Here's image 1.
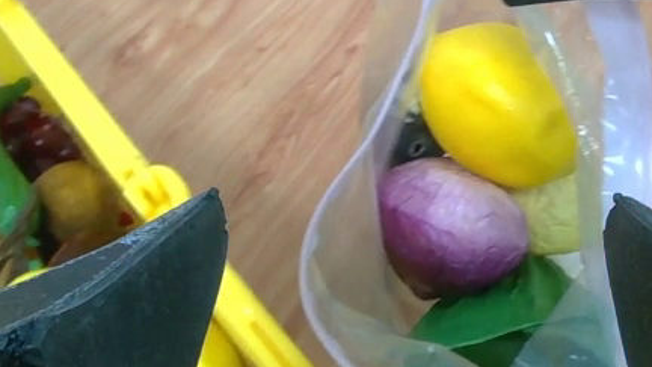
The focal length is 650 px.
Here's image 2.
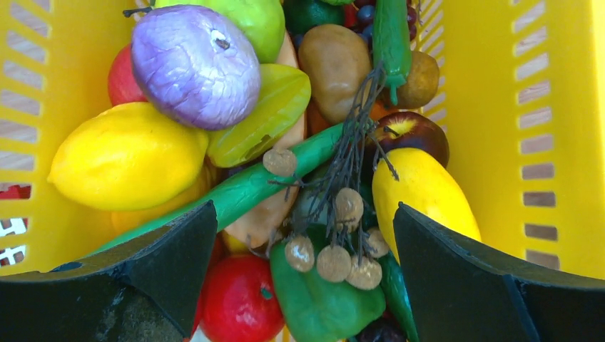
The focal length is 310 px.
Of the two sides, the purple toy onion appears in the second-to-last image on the right.
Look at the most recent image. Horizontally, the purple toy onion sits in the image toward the left.
